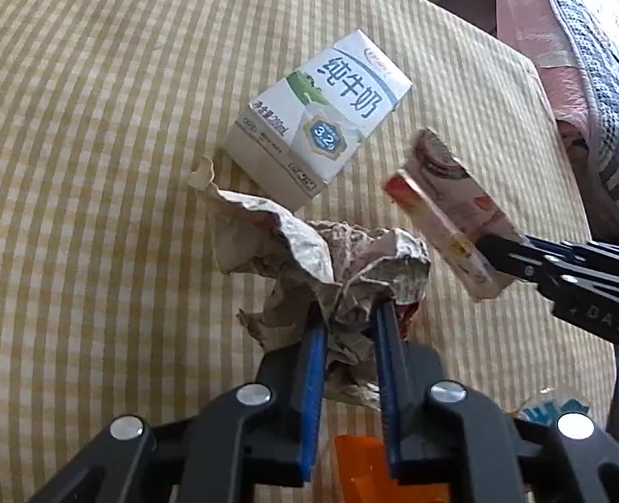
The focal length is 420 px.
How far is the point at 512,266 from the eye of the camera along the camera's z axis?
0.200 metres

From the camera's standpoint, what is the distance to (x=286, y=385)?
0.282 ft

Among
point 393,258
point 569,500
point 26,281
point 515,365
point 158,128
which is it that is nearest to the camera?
point 569,500

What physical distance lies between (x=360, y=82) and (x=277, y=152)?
0.071 m

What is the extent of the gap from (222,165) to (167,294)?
0.072m

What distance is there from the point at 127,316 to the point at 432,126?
0.241 m

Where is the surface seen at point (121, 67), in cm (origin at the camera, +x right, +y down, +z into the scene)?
(-10.4, -9.6, 19.4)

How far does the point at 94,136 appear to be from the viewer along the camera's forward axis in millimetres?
178

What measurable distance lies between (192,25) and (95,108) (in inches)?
3.41

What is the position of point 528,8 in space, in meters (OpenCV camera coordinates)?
(0.388, -0.433, 0.580)

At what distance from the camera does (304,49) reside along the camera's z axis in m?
0.256

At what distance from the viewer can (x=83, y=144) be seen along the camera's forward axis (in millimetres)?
174

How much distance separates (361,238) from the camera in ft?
0.440

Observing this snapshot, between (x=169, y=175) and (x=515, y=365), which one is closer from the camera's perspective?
(x=169, y=175)

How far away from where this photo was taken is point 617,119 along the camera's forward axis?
39.2cm

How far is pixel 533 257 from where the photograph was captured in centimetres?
19.4

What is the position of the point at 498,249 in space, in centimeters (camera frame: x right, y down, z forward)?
(9.9, 0.0, 20.5)

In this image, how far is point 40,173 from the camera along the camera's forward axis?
0.527ft

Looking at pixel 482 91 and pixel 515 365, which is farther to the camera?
pixel 482 91

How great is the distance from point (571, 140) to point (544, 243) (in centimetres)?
27.6

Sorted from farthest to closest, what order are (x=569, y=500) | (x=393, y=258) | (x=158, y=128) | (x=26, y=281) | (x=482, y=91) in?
(x=482, y=91) → (x=158, y=128) → (x=26, y=281) → (x=393, y=258) → (x=569, y=500)

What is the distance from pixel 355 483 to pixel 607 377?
0.935 ft

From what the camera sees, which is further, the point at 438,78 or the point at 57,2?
the point at 438,78
